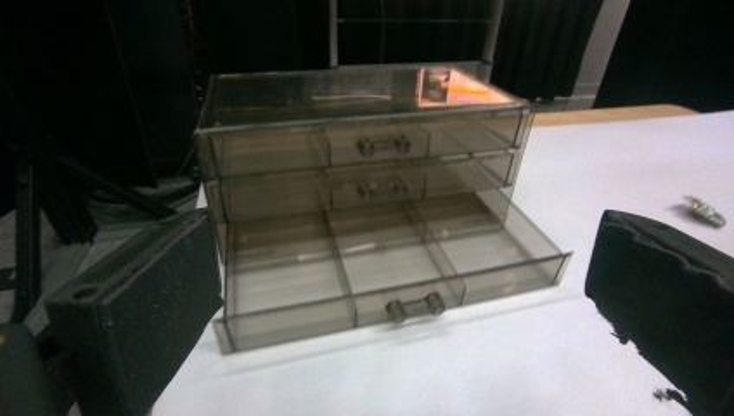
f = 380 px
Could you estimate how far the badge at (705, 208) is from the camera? around 340 mm
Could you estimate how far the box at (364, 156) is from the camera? around 257 mm
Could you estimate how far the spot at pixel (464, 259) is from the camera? around 291 mm
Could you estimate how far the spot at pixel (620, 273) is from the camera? around 78 mm
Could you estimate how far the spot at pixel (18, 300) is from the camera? around 1009 mm
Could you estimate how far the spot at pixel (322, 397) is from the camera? around 200 mm
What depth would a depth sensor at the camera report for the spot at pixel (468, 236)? around 313 mm
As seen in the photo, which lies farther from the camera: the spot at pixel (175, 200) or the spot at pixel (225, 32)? the spot at pixel (225, 32)
